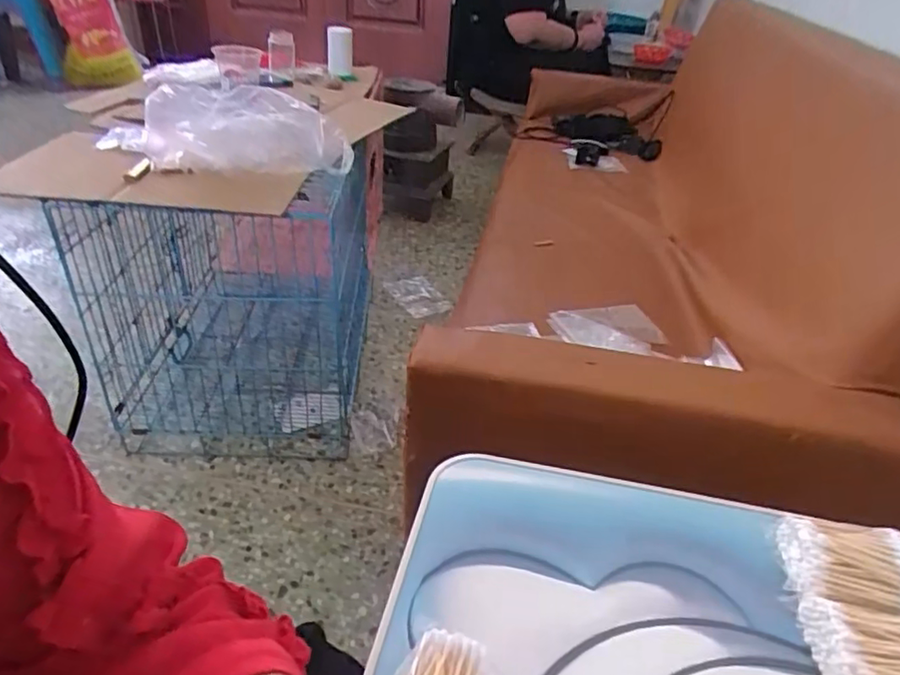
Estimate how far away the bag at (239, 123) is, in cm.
95.3
